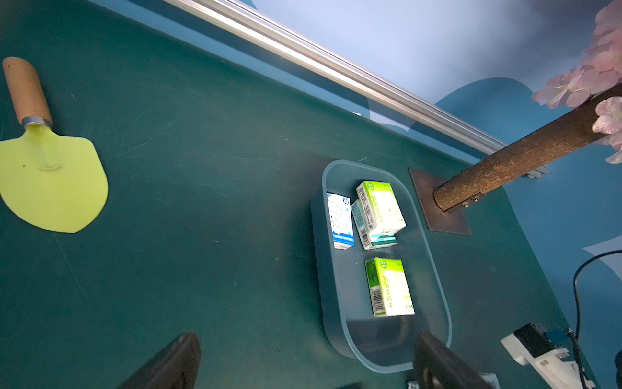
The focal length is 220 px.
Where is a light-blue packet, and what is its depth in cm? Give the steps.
Pixel: (339, 221)
Edges: (338, 195), (344, 249)
Size in pixels = sqrt((344 - 338)^2 + (249 - 195)^2) = 54 px
Real size: about 7.3 cm
Depth = focal length * real size / size in pixels = 220 * 7.3 / 54 = 29.7 cm
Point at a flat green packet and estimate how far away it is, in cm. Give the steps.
Pixel: (389, 286)
Edges: (369, 290), (407, 283)
Size in pixels = sqrt((407 - 369)^2 + (290 - 283)^2) = 39 px
Real size: about 5.5 cm
Depth = focal length * real size / size in pixels = 220 * 5.5 / 39 = 31.0 cm
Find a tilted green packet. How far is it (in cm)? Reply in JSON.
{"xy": [380, 208], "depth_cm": 30.5}
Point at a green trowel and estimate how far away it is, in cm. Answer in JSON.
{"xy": [51, 182], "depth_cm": 20.2}
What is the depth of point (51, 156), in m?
0.207
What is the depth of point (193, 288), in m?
0.221
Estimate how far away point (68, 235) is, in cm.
19.7
